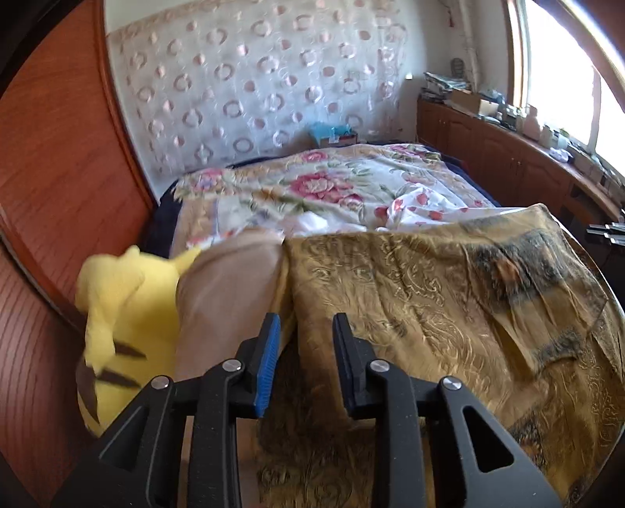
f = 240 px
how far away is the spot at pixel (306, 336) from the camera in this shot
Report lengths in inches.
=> The spot at pixel (306, 336) has a depth from the camera of 6.8 in.
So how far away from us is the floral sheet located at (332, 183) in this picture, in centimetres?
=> The depth of the floral sheet located at (332, 183) is 95.4 cm.
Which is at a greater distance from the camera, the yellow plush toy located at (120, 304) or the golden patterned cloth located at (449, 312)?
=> Checking the yellow plush toy located at (120, 304) against the golden patterned cloth located at (449, 312), the farther from the camera turns out to be the yellow plush toy.
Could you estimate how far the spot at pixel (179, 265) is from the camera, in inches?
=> In this image, the depth of the spot at pixel (179, 265) is roughly 18.1 in.
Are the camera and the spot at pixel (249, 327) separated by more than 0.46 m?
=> No.
